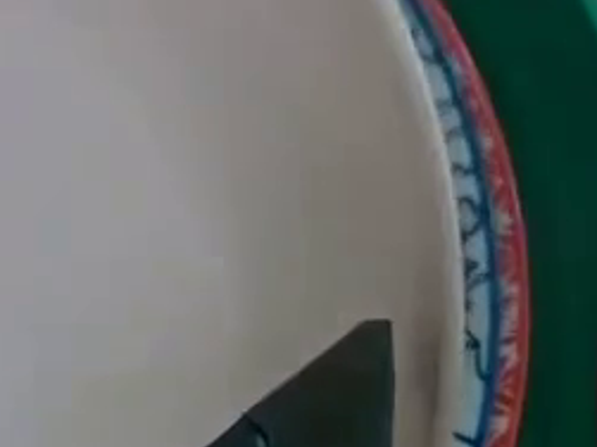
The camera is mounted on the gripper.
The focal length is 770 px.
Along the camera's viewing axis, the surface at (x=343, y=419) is 8 centimetres out.
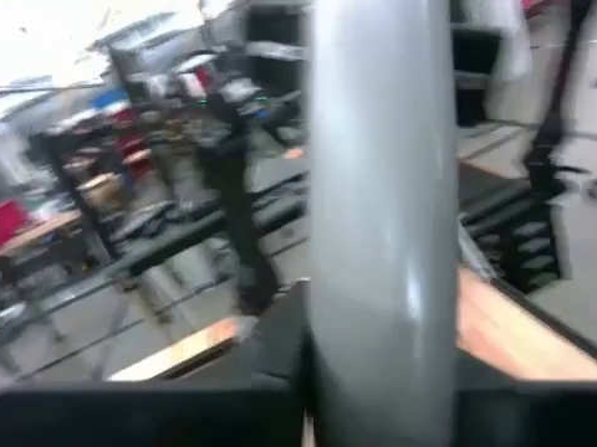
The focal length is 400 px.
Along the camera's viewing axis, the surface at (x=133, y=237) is 123 centimetres out.
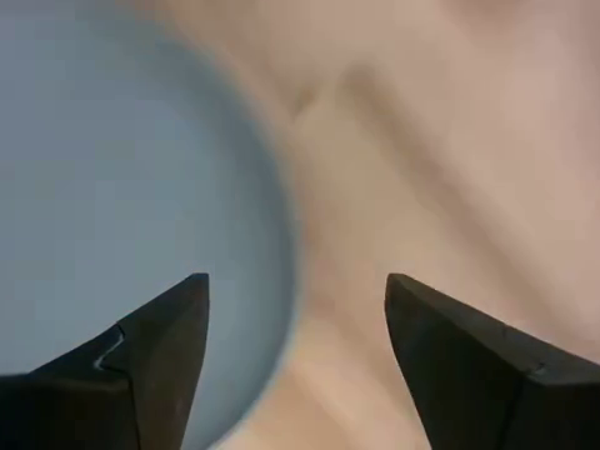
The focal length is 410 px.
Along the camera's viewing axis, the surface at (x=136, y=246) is 22 centimetres out.
